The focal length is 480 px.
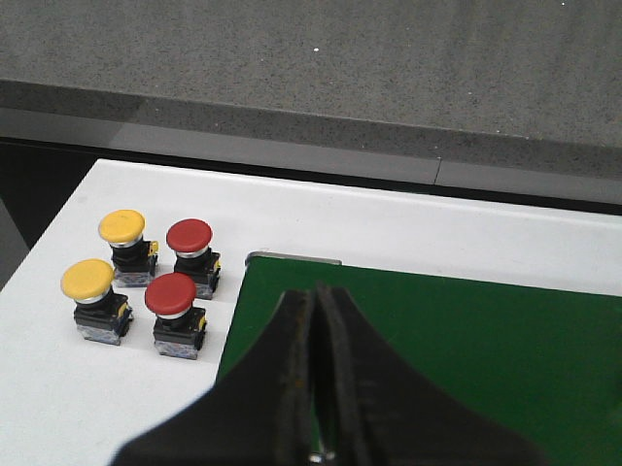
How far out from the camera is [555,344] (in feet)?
1.14

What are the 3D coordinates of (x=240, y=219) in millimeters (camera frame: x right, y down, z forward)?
(-79, 9, 525)

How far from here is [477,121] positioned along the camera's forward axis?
50.7 cm

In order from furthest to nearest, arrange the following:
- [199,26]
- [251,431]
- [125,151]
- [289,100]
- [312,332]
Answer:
[199,26], [125,151], [289,100], [312,332], [251,431]

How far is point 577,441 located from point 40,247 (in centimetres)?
48.9

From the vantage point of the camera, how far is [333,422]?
0.268 feet

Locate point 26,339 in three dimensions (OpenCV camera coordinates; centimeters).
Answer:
(-24.2, 10.9, 40.8)

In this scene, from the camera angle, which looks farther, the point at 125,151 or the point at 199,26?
the point at 199,26

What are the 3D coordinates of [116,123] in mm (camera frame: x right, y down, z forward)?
(-229, -103, 561)

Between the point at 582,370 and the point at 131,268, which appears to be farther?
the point at 131,268

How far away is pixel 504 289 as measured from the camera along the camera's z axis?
38.0 centimetres

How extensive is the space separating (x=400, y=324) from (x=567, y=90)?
15.15 inches

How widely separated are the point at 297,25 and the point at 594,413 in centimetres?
56.8

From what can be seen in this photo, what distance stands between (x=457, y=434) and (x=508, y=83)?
22.94 inches

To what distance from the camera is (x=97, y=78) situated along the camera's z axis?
54.4 centimetres

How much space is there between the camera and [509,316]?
0.36m

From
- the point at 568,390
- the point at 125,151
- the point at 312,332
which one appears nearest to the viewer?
the point at 312,332

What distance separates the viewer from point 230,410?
0.217 feet

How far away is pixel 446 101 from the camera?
0.54m

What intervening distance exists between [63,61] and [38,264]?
25.1cm

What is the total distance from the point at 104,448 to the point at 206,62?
423 millimetres

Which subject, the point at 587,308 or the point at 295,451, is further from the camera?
the point at 587,308

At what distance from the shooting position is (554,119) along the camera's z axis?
0.52m
